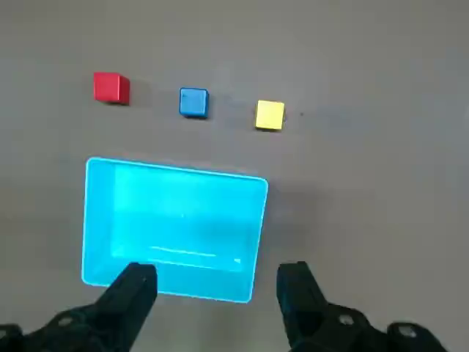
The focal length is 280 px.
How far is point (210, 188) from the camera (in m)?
0.60
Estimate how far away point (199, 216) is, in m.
0.61
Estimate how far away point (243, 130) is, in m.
0.58
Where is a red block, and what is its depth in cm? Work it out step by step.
Pixel: (111, 87)
Opposite edges: (94, 88), (129, 88)
Span in pixels = 129 - 94 = 35 px
Physical span ≈ 6.2 cm
Distance = focal length · physical span / span in pixels = 280 · 6.2 / 35 = 49.6 cm
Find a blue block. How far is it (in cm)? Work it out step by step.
Pixel: (193, 98)
Opposite edges: (193, 116), (194, 88)
Span in pixels = √((194 - 193)² + (116 - 88)²) = 28 px
Physical span ≈ 5.0 cm
Distance = focal length · physical span / span in pixels = 280 · 5.0 / 28 = 50.0 cm
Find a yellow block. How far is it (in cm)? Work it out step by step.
Pixel: (269, 113)
Opposite edges: (256, 113), (283, 116)
Span in pixels = √((283 - 256)² + (116 - 113)²) = 27 px
Physical span ≈ 4.9 cm
Distance = focal length · physical span / span in pixels = 280 · 4.9 / 27 = 50.8 cm
